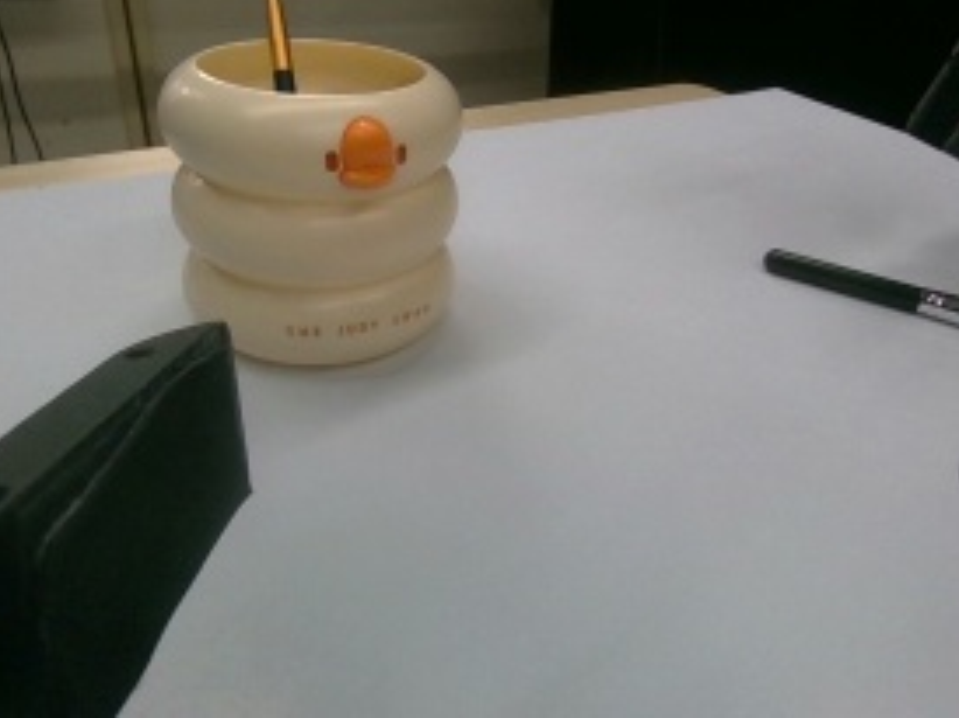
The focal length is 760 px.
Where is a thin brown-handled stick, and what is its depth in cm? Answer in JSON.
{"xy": [278, 36], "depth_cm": 28.1}
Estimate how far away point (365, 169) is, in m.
0.234
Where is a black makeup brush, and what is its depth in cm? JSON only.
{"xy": [911, 295], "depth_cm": 35.4}
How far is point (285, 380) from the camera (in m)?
0.270
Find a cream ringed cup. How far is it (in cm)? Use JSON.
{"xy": [320, 190], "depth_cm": 23.6}
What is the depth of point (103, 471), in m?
0.062
